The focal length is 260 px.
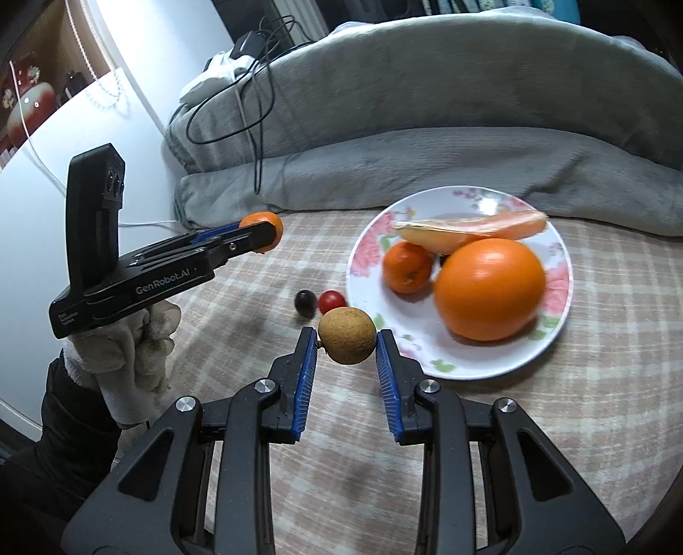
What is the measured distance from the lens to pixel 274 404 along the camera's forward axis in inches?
2.82

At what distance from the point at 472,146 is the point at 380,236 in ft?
0.43

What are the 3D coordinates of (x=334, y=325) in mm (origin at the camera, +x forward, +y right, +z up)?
(113, -4, -24)

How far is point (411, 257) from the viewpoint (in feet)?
0.60

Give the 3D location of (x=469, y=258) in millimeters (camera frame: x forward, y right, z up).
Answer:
(141, 74, 7)

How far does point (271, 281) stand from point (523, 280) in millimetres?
243

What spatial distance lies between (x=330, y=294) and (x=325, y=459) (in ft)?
0.43

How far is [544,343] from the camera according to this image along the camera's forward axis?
4.69 inches

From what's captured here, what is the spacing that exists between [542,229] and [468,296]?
76 mm

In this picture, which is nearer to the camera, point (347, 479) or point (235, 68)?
point (347, 479)

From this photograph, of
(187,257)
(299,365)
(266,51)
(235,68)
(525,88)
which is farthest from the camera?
(235,68)

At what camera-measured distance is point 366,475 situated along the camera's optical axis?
13.3 cm

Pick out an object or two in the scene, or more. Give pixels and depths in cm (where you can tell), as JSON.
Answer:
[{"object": "dark grape", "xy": [305, 302], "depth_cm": 22.8}, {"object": "smaller mandarin-like fruit", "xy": [407, 266], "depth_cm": 18.5}, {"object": "red cherry tomato", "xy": [332, 301]}, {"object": "peeled citrus segment", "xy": [469, 230], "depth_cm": 15.8}, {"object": "floral plate", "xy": [465, 371], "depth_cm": 13.2}, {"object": "small tan longan", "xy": [347, 337], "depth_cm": 11.0}]

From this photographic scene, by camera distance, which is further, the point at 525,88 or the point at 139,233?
the point at 139,233

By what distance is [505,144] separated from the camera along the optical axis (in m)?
0.20

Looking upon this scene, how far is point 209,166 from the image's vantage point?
0.41 metres

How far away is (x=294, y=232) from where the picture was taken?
0.33 m

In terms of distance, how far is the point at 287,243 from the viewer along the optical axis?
1.037 feet
